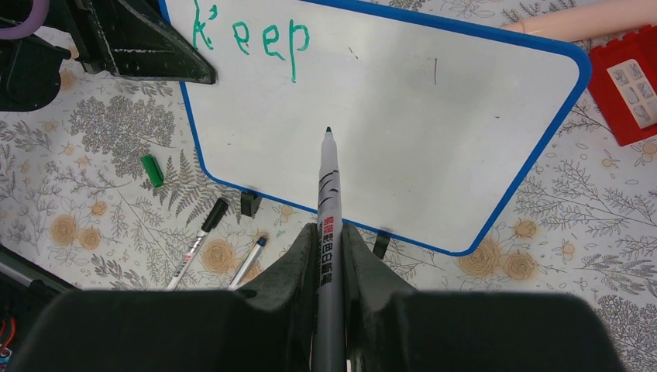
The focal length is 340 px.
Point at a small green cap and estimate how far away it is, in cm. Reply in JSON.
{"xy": [149, 162], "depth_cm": 40.8}
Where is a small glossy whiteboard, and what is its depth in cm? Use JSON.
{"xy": [443, 94], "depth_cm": 22.8}
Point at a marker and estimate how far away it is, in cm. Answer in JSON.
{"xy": [220, 208], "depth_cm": 39.0}
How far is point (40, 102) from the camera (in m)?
0.310
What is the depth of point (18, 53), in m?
0.275
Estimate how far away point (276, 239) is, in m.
0.385
